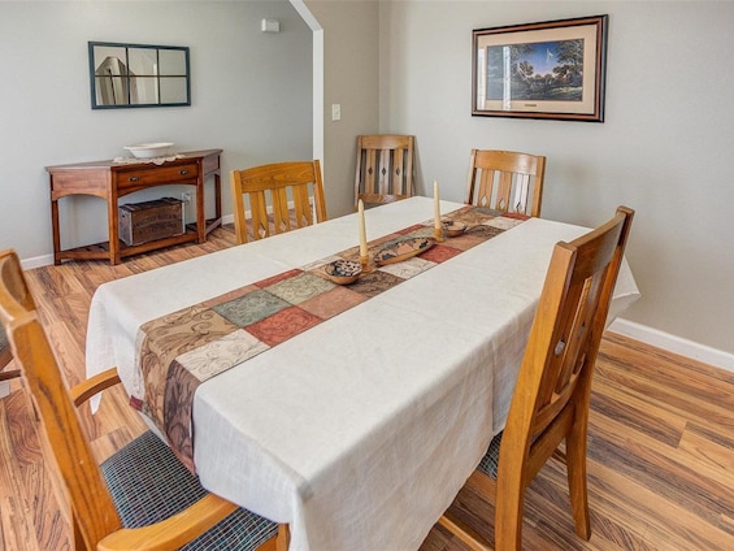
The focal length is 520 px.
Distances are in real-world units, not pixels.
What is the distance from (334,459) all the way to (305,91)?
17.0 ft

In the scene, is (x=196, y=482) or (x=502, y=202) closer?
(x=196, y=482)

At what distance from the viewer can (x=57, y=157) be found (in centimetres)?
397

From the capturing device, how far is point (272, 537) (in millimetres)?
1048

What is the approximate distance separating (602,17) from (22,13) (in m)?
3.67

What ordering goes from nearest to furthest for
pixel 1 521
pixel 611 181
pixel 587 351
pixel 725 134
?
pixel 587 351 → pixel 1 521 → pixel 725 134 → pixel 611 181

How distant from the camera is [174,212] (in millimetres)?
4361

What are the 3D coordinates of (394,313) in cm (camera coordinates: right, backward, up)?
(7, -133, -10)

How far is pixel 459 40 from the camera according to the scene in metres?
3.20

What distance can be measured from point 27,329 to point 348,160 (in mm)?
3094

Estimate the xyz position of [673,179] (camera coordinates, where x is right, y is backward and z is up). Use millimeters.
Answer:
(1487, -2490, 463)

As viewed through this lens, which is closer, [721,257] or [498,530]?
[498,530]

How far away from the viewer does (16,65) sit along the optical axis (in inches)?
145

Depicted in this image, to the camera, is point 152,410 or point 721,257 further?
point 721,257

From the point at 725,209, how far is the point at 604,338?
0.87 metres

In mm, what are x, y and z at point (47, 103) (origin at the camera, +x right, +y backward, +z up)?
(-2291, -3854, 1236)

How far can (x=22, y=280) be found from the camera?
3.52 ft

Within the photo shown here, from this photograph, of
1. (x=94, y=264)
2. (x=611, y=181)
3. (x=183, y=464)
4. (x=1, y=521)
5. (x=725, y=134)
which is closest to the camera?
(x=183, y=464)

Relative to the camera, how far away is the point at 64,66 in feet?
12.7

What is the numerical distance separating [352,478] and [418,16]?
10.6 ft

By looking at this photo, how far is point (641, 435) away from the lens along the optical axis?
2038 mm

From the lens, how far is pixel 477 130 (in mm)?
3225

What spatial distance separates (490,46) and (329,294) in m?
2.25
